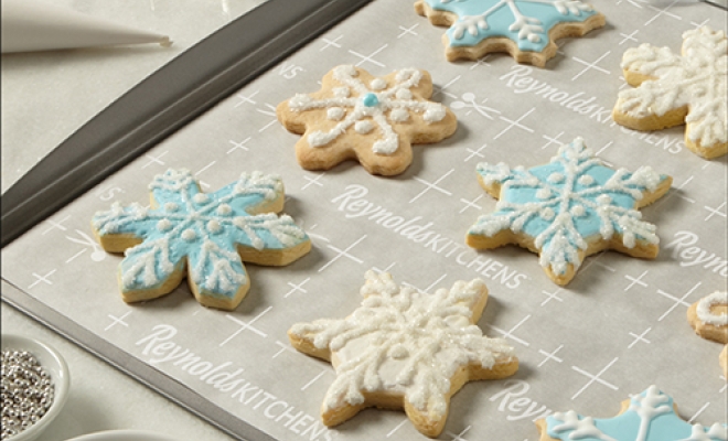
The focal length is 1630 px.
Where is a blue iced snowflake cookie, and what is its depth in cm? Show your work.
Position in the image: (200, 238)
Edge pixels: (105, 249), (299, 227)
Size in the image = √((299 − 105)² + (249 − 227)²) = 195 px
Real size ≈ 8.0 cm
Distance from the camera = focal length × real size / size in the image = 1630 × 8.0 / 195 = 66.9 cm
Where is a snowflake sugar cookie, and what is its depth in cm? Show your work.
Position in the image: (405, 351)
Edge pixels: (297, 348), (502, 340)
Size in the image = √((502 − 297)² + (348 − 340)²) = 205 px
Real size ≈ 7.8 cm
Distance from the camera = focal length × real size / size in the image = 1630 × 7.8 / 205 = 62.0 cm
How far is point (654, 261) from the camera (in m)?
0.671
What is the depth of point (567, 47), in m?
0.776
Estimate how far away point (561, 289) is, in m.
0.659
